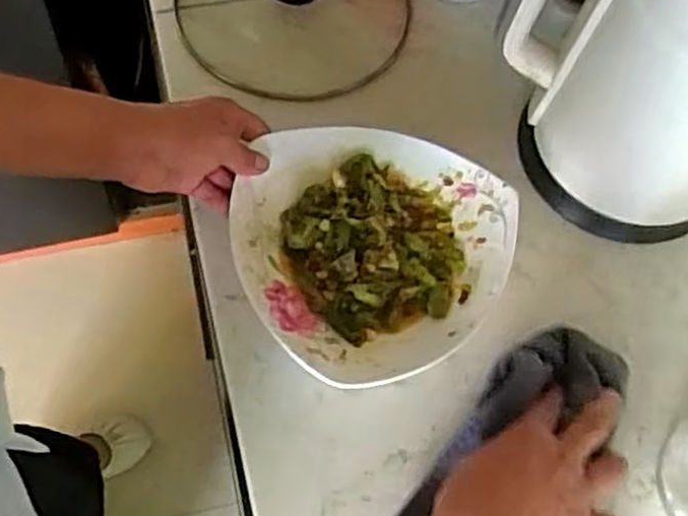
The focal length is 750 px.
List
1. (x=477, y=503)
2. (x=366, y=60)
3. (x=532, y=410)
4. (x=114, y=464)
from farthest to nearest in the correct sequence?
(x=114, y=464), (x=366, y=60), (x=532, y=410), (x=477, y=503)

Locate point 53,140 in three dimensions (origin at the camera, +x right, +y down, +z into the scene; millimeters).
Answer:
(-173, -69, 439)

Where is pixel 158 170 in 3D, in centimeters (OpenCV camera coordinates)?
(-11.9, -5.6, 47.6)

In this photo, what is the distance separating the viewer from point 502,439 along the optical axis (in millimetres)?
442

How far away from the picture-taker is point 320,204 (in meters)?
0.540

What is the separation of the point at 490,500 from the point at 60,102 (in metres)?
0.331

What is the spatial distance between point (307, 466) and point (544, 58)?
327mm

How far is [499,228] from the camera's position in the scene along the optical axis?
54.4cm

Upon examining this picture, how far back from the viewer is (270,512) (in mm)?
475

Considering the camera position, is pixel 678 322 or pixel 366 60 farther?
pixel 366 60

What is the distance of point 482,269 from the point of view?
53.0 cm

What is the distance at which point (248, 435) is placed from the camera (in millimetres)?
491

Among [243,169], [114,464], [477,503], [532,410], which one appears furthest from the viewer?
[114,464]

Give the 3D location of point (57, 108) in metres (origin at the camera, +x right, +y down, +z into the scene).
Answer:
(-0.169, -0.088, 0.435)

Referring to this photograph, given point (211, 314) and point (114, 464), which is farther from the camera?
point (114, 464)

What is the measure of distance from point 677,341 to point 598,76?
19.8 centimetres

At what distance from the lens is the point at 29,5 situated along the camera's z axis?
2.871ft

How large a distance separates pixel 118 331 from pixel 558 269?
91.9 cm

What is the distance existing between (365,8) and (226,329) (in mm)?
322

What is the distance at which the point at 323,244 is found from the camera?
534 mm

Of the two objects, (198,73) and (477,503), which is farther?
(198,73)

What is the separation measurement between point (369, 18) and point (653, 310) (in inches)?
13.34

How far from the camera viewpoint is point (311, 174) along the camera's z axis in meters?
0.554
